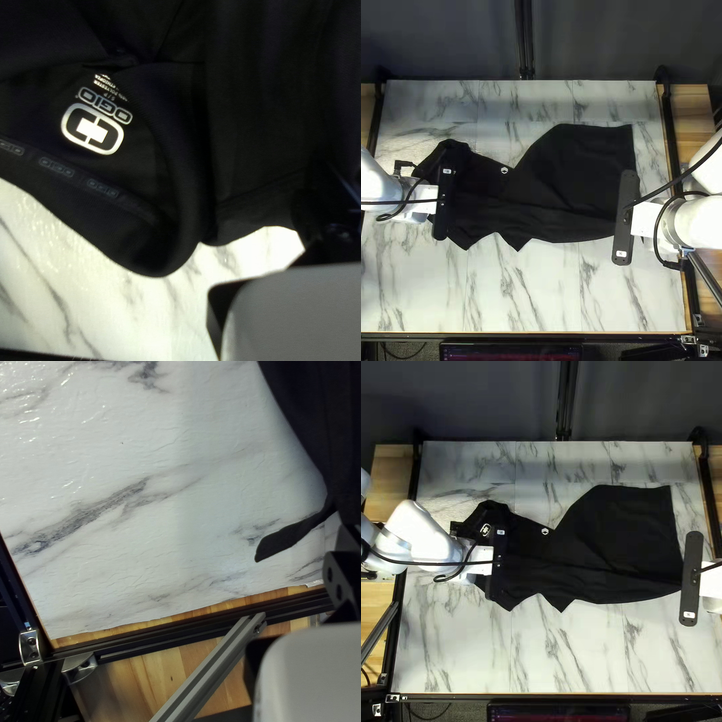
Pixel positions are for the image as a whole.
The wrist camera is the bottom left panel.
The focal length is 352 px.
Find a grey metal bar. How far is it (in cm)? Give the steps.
Position in the image: (211, 668)
Endpoints: (201, 662), (223, 680)
Span in the image = √((223 - 201)² + (680 - 662)²) = 28 px
Real span ≈ 2.6 cm
Distance from the camera = focal length × real span / span in the image = 352 × 2.6 / 28 = 32.7 cm
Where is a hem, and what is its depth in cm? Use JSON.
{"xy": [341, 487], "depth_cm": 33.9}
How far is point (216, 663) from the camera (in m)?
0.33
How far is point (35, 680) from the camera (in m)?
0.34
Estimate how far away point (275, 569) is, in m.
0.38
